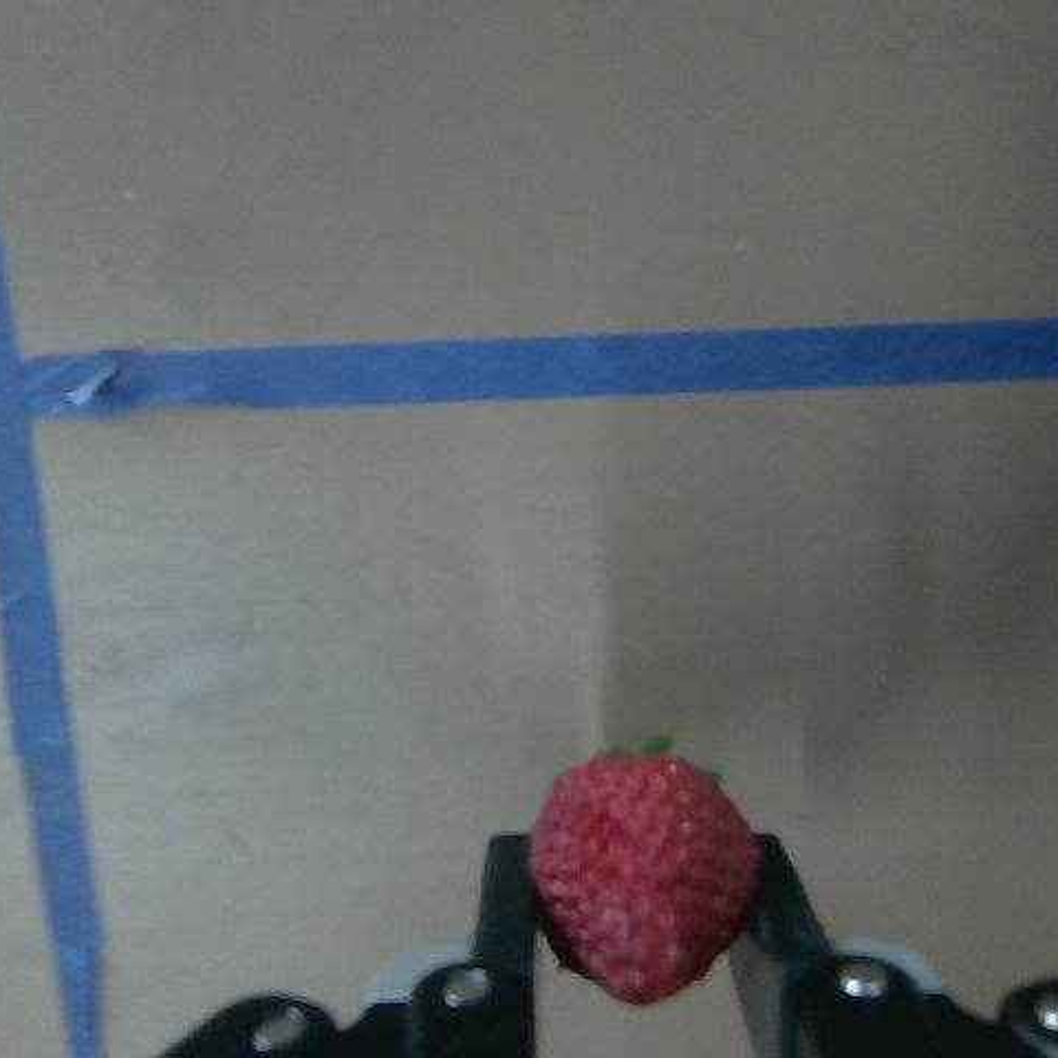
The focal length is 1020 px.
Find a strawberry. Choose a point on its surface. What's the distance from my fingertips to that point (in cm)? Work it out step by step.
Where the fingertips would meet: at (634, 900), depth ≈ 16.0 cm
Strawberry: at (644, 858), depth ≈ 12.7 cm
Ahead = object depth − fingertip depth = 12.7 − 16.0 = -3.3 cm
Right of the fingertips ≈ -0.1 cm
Down from the fingertips ≈ -1.7 cm
Straight-line distance = √(ahead² + right² + down²) = √((-3.3)² + (-0.1)² + (-1.7)²) = 3.7 cm
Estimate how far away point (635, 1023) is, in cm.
19.1
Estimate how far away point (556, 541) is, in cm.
17.3
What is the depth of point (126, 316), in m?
0.17
